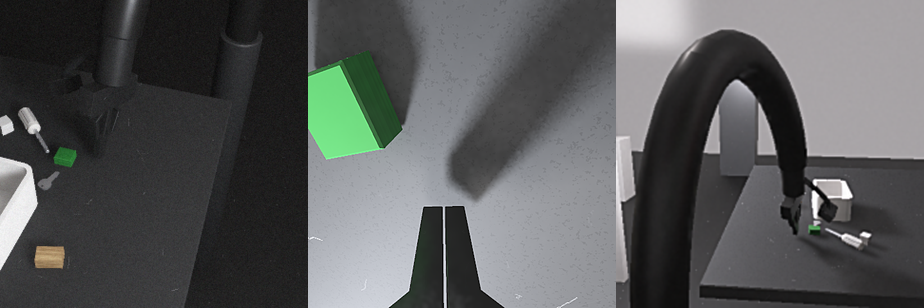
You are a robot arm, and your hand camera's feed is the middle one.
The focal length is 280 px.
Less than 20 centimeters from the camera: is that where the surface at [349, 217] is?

yes

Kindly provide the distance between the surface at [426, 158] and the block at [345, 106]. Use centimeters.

Just about 3.5 centimeters.

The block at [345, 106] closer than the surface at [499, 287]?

yes

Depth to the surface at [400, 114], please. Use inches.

Roughly 3.9 inches.

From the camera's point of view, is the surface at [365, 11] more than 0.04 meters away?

yes

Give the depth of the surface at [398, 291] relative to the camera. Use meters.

Close to 0.157 meters.

